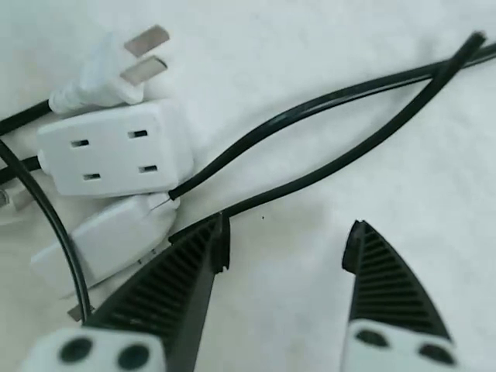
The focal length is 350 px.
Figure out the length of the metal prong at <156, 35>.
1.6 cm

